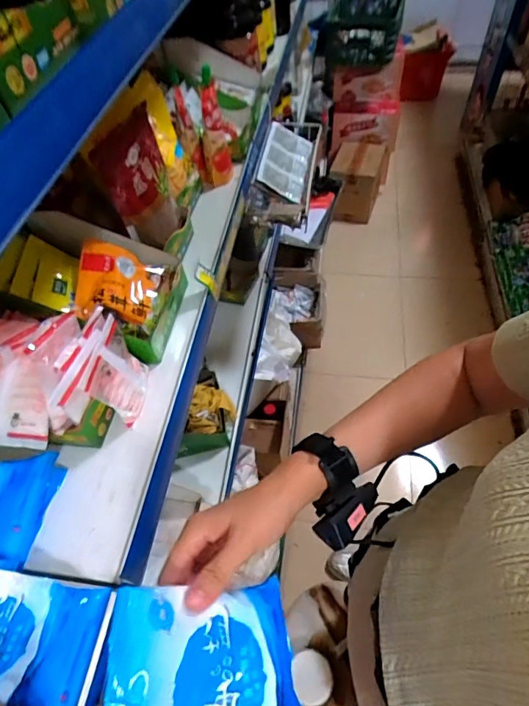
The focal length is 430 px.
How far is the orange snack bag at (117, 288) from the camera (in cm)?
63.4
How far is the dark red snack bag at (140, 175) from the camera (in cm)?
66.7
